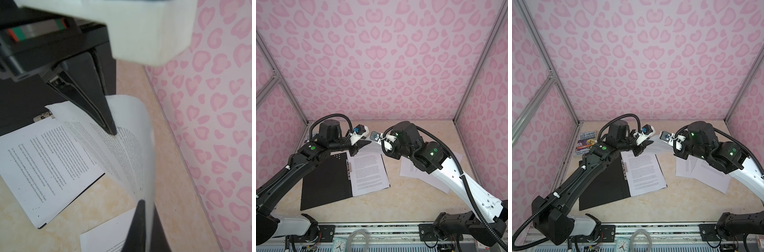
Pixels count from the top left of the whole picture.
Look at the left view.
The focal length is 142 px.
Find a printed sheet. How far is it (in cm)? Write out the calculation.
Pixel: (43, 166)
Edge pixels: (21, 127), (71, 202)
Span in the image = √((71 − 21)² + (202 − 127)²) = 90 px
Real span ≈ 21.3 cm
Depth = focal length × real span ÷ span in the image = 142 × 21.3 ÷ 90 = 33.6 cm
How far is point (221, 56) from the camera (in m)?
0.488
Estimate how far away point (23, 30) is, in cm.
7.5
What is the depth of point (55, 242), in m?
0.320
